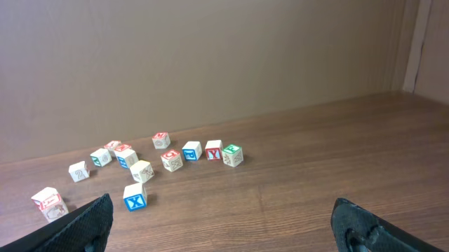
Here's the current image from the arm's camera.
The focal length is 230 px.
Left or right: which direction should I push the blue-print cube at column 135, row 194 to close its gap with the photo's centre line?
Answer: right
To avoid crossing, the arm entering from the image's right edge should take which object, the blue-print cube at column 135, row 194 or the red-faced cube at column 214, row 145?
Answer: the red-faced cube
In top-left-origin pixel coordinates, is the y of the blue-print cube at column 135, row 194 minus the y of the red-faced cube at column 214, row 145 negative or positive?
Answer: positive
